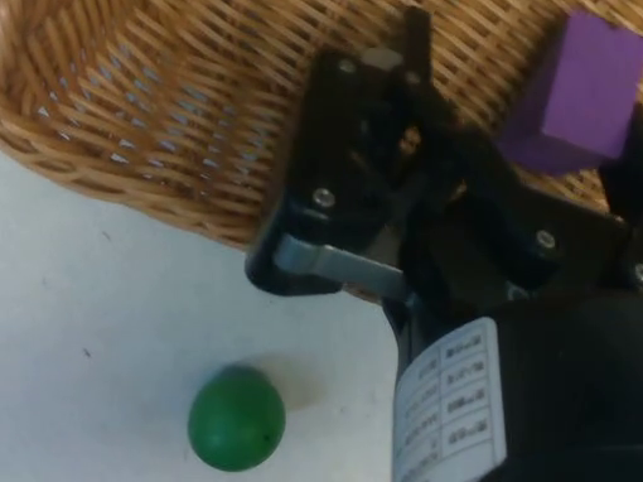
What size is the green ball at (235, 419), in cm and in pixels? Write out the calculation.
Physical size ≈ 4.4 cm
Edges: (203, 387), (270, 454)
Size in pixels = √((270 − 203)² + (454 − 387)²) = 95 px
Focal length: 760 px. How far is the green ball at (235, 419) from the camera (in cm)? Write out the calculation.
Distance from the camera = focal length × physical size / size in pixels = 760 × 4.4 / 95 = 35.2 cm
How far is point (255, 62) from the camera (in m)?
0.27
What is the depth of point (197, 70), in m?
0.26
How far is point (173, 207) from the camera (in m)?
0.24
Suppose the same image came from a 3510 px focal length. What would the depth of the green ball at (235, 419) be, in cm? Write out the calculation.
Distance from the camera = focal length × physical size / size in pixels = 3510 × 4.4 / 95 = 162.6 cm
